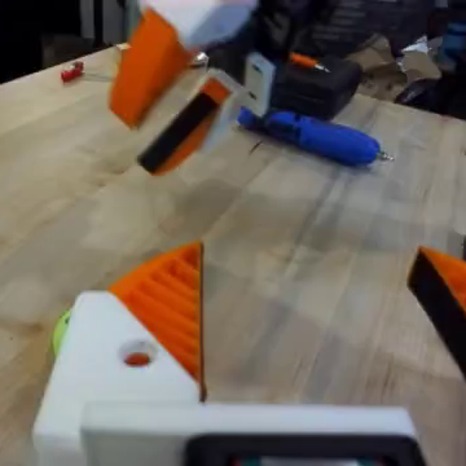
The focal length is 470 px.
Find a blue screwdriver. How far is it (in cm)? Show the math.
Pixel: (338, 143)
Edges: (309, 152), (320, 120)
Apparent span = sqrt((320 - 309)^2 + (152 - 120)^2) = 34 px
Actual span ≈ 4.5 cm
Distance from the camera = focal length * actual span / apparent span = 470 * 4.5 / 34 = 62.2 cm
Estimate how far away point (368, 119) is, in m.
0.801
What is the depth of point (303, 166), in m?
0.633
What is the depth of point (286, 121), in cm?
66.1
